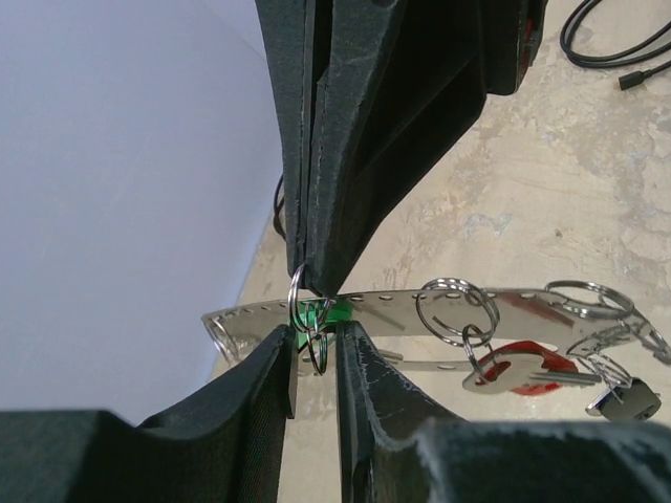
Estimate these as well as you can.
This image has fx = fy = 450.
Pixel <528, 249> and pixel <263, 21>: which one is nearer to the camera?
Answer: pixel <263, 21>
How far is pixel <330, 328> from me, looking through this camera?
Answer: about 14.3 cm
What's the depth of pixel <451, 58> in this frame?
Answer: about 12.0 cm
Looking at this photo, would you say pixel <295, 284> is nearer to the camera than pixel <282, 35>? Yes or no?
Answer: no
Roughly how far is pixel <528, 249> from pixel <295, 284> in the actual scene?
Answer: about 37.2 cm
